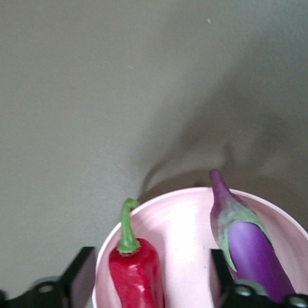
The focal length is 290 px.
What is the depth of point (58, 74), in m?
0.246
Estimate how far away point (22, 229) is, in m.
0.275
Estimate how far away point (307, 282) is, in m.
0.241
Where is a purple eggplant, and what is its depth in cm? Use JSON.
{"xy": [251, 252], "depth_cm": 20.3}
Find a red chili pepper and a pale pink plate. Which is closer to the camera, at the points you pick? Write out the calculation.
Red chili pepper: pixel (138, 284), depth: about 22.9 cm
Pale pink plate: pixel (184, 223), depth: about 25.4 cm
Depths: 22.9 < 25.4
Closer to the camera: red chili pepper
